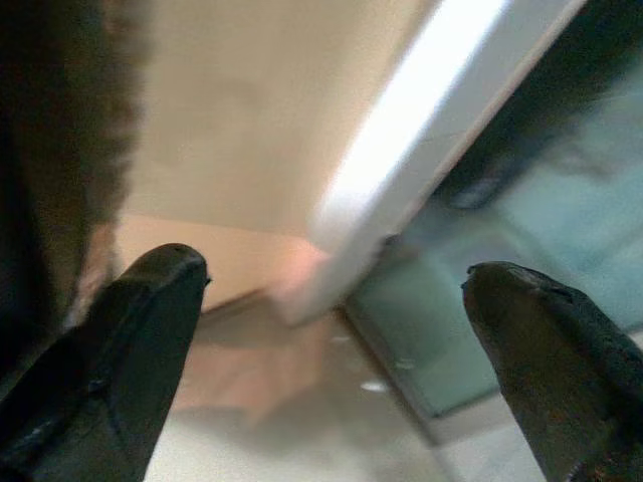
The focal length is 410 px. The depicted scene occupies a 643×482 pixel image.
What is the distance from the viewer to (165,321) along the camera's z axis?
0.253 ft

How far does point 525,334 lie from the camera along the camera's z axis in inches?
3.14

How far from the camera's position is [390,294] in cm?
91.3

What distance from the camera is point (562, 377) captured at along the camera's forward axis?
0.07m

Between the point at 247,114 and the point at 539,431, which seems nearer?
the point at 539,431

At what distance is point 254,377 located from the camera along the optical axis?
2.780ft

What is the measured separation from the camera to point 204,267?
0.10 metres

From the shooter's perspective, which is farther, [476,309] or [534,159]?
[534,159]

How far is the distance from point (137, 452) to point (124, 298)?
0.03 meters

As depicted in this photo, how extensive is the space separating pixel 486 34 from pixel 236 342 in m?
0.72

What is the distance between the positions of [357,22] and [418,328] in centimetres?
65.5

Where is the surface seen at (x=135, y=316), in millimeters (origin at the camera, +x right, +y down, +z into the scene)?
(-31, 13, 67)

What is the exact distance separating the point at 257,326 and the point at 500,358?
0.85 meters

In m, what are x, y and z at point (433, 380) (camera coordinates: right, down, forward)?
(0.234, 0.297, 0.854)

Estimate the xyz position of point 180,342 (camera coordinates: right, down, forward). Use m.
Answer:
(-0.030, 0.022, 0.087)

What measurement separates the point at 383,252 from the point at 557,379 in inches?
28.17

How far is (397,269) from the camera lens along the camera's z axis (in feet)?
2.99

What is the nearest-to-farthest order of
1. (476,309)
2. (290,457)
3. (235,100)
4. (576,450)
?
(576,450), (476,309), (235,100), (290,457)

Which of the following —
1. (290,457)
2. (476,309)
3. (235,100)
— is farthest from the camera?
(290,457)

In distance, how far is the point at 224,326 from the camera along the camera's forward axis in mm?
881

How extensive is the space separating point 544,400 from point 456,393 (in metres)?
0.83

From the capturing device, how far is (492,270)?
0.10 meters

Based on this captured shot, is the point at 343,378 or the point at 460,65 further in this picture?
the point at 343,378
